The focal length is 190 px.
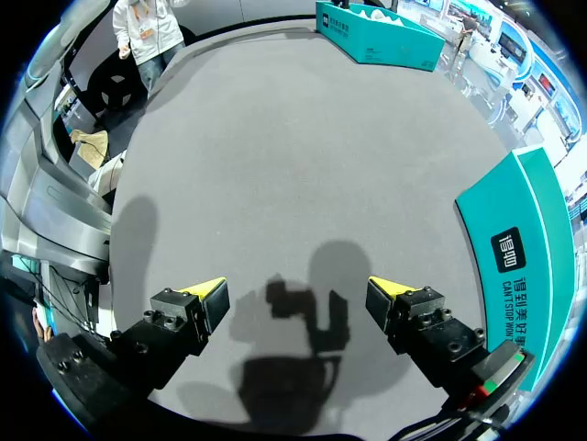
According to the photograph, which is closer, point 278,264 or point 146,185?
point 278,264

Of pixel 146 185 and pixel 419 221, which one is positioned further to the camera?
pixel 146 185

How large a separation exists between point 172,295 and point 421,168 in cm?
33.6

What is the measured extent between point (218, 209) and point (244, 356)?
0.643 ft

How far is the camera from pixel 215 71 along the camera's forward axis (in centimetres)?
40.4

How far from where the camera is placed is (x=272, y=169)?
26.8 cm

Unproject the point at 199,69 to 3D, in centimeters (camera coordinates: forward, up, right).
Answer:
(42.6, 44.1, -30.4)

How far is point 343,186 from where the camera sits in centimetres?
25.4

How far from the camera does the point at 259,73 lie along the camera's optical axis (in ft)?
1.229

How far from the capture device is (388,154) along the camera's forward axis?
271 mm

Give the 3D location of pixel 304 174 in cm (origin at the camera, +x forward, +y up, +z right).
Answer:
(26.3, 5.1, 1.0)

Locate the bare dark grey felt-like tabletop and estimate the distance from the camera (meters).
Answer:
(303, 138), 0.287 meters

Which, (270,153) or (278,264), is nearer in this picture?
(278,264)

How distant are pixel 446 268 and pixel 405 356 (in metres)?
0.129

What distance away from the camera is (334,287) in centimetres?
20.8

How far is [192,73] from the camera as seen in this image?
422mm

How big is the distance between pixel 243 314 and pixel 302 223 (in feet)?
0.434

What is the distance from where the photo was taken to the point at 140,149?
1.023 feet
